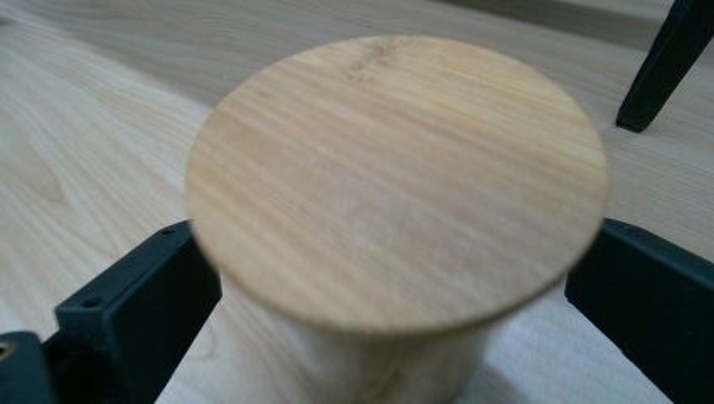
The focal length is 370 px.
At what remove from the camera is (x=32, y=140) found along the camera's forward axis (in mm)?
229

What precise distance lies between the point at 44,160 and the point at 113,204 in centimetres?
6.8

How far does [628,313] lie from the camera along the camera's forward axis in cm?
7.6

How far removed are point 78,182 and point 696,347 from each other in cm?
26.0

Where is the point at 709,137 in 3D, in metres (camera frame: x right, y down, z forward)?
(0.192, -0.035, 0.198)

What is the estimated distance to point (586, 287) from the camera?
8.7cm

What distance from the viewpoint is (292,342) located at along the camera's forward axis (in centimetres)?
14.5

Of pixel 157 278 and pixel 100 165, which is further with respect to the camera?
pixel 100 165

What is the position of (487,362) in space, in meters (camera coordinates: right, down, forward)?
(0.049, 0.060, 0.136)

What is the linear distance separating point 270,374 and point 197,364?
29mm

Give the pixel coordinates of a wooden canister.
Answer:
(396, 251)

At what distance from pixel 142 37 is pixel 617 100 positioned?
0.352 meters

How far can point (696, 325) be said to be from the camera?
0.064 meters

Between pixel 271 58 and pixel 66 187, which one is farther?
pixel 271 58

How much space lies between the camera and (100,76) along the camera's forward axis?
26.9cm

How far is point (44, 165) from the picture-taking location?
0.215m

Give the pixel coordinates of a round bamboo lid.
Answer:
[396,180]

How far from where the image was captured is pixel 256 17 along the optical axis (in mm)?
311

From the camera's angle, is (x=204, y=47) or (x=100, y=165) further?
(x=204, y=47)
